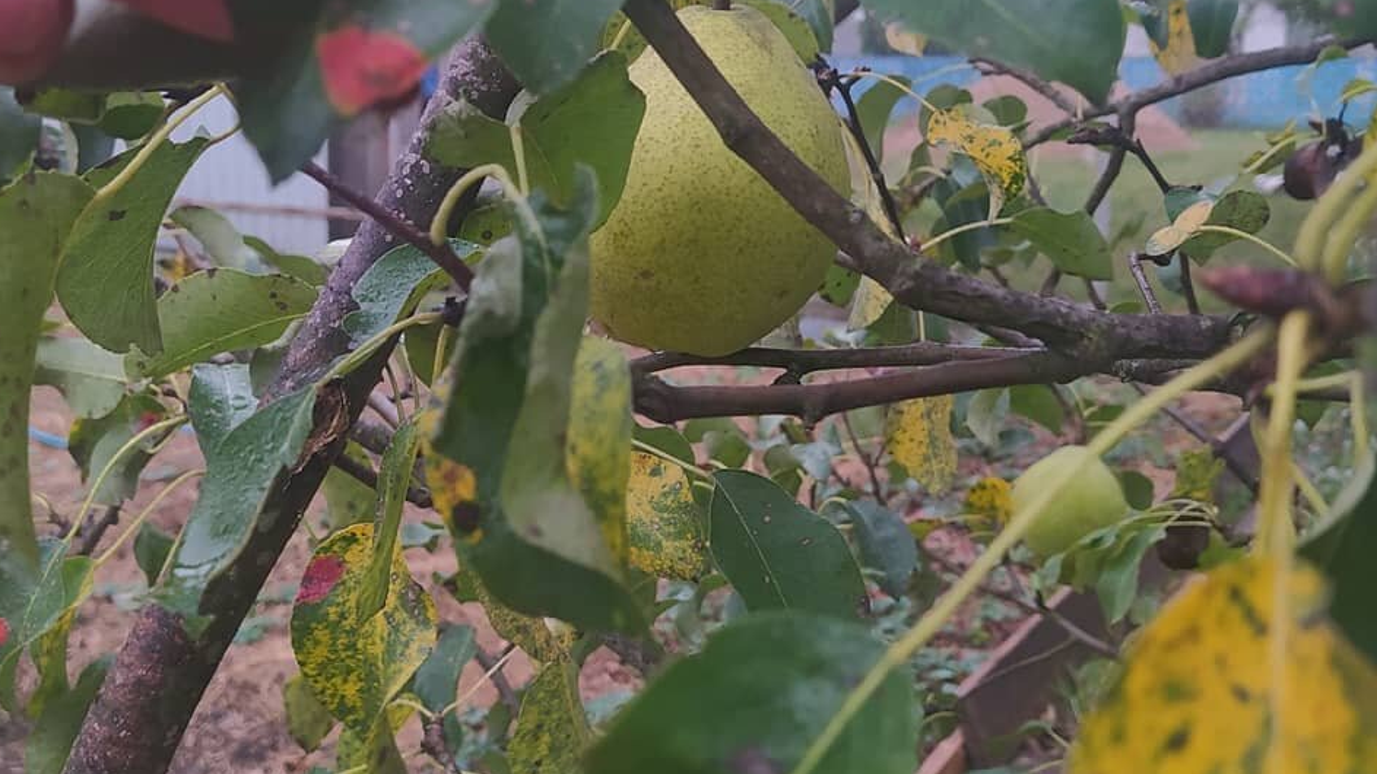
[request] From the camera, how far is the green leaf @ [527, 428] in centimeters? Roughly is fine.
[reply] 30
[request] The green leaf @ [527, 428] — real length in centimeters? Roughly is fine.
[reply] 7
